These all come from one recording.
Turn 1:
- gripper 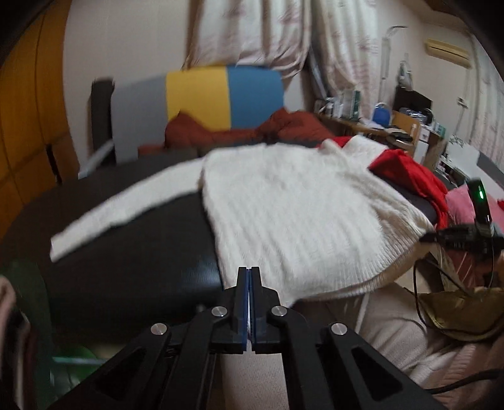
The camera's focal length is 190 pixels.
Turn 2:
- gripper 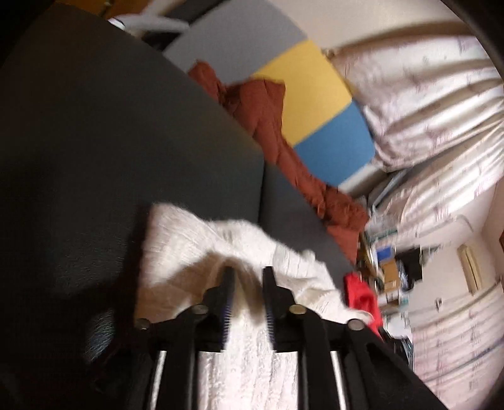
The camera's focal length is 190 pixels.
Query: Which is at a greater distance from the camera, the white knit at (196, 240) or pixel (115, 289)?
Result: From the camera's viewpoint, the farther of the white knit at (196, 240) and pixel (115, 289) is the white knit at (196, 240).
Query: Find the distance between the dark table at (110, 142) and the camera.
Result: The camera sees the dark table at (110, 142) at a depth of 12 centimeters.
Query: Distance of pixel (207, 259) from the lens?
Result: Relative to the camera, pixel (207, 259) sits at a depth of 13 centimeters.
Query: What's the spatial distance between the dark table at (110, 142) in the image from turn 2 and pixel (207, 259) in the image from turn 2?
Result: The estimated distance from pixel (207, 259) in the image from turn 2 to the dark table at (110, 142) in the image from turn 2 is 13 centimeters.
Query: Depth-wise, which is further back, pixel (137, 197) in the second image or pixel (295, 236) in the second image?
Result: Of pixel (137, 197) in the second image and pixel (295, 236) in the second image, the one sitting further away is pixel (295, 236) in the second image.
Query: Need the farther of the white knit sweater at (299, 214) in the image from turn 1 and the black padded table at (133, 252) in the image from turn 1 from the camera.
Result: From the camera's viewpoint, the farther of the white knit sweater at (299, 214) in the image from turn 1 and the black padded table at (133, 252) in the image from turn 1 is the white knit sweater.
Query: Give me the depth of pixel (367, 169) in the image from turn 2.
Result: Pixel (367, 169) in the image from turn 2 has a depth from the camera of 119 centimeters.
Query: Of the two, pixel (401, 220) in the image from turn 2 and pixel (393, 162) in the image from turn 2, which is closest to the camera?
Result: For pixel (401, 220) in the image from turn 2 versus pixel (393, 162) in the image from turn 2, closer to the camera is pixel (393, 162) in the image from turn 2.
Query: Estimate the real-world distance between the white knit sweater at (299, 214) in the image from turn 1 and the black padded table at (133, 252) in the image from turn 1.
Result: The distance of the white knit sweater at (299, 214) in the image from turn 1 from the black padded table at (133, 252) in the image from turn 1 is about 28 centimeters.
